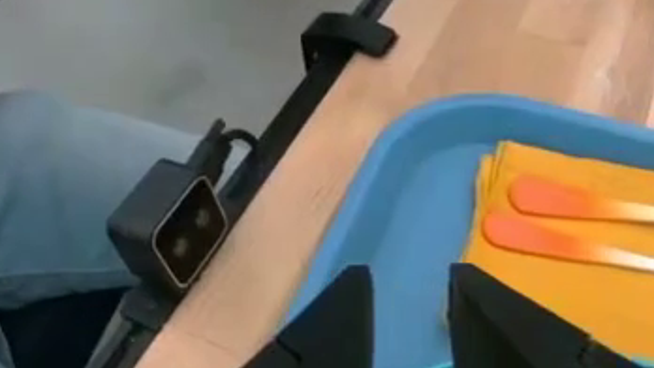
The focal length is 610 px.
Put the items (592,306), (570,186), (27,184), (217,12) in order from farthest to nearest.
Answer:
(217,12) → (27,184) → (570,186) → (592,306)

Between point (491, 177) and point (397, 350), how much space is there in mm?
107

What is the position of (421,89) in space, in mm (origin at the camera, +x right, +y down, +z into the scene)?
(59, -59, 378)

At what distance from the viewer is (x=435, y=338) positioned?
27.5 cm

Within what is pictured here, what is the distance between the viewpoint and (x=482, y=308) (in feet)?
0.274

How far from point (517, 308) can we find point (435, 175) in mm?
252

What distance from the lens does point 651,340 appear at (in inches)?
10.22

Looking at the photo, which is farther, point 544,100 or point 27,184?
point 27,184

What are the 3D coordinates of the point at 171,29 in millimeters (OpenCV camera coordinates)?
(-461, -463, 1828)

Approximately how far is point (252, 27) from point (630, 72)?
154.5 centimetres

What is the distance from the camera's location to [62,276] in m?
0.597

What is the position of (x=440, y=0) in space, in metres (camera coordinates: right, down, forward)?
(0.082, -0.131, 0.432)

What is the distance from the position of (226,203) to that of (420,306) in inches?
4.76

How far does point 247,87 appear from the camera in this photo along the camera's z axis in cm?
165.1

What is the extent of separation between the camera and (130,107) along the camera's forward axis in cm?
163.2

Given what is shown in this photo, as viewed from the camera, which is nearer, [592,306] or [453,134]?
[592,306]

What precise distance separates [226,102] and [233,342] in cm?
138.5

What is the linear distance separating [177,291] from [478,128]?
0.597ft

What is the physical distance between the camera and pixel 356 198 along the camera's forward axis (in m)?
0.304

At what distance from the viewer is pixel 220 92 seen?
5.404ft

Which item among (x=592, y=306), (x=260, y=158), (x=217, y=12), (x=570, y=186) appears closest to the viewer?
(x=592, y=306)

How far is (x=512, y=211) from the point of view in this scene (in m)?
0.308

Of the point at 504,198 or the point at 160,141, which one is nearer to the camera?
the point at 504,198
